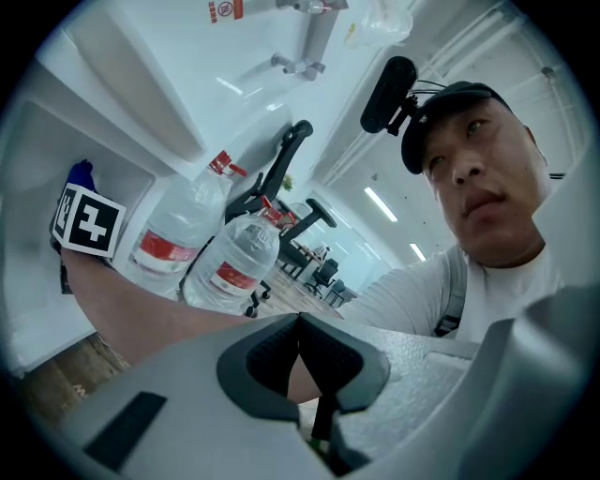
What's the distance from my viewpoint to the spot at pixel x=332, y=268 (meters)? Close to 3.939 meters.
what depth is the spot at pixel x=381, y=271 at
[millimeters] Roughly 4615 millimeters.
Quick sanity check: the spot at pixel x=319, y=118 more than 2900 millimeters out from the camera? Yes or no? No
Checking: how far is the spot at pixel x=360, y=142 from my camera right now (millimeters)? 2265 millimeters or so.
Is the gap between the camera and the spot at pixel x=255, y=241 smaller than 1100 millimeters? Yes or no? Yes
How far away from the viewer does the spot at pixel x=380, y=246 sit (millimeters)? Around 4757 millimeters.
